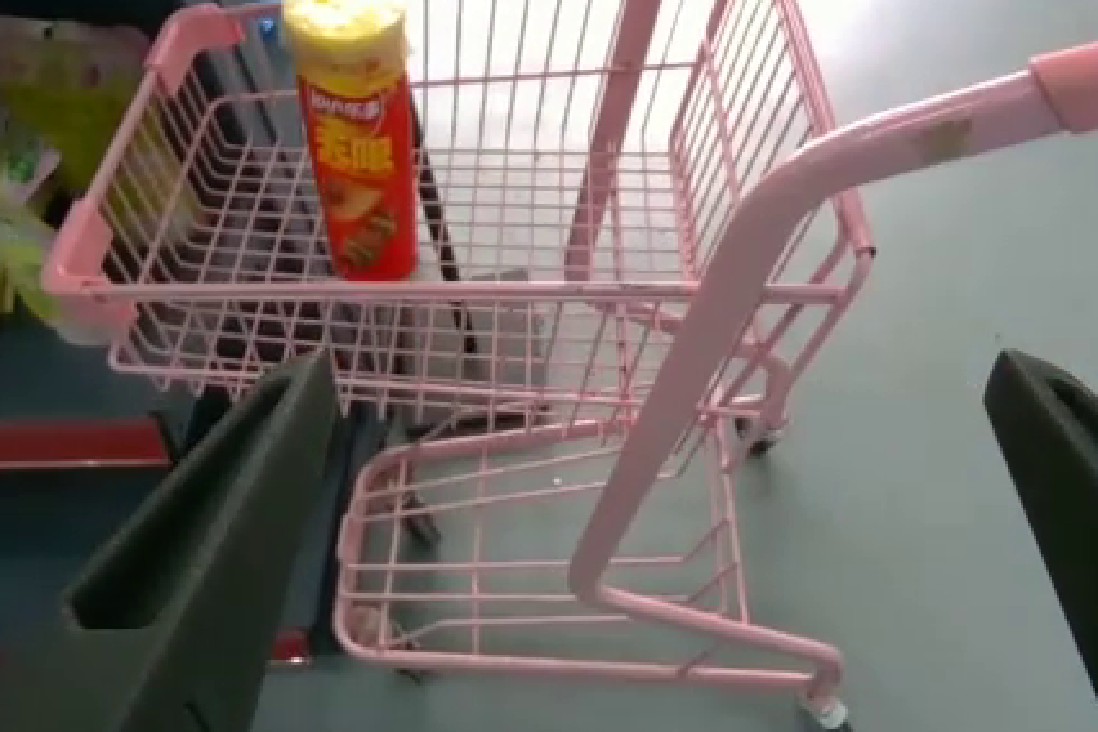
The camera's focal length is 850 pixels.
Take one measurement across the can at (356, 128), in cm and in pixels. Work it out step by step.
True span ~ 6.6 cm
Edges: (308, 132), (410, 124)
Apparent span = sqrt((410 - 308)**2 + (132 - 124)**2) = 102 px
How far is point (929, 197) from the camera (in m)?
1.562
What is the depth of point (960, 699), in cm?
102.5
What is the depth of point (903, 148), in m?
0.324
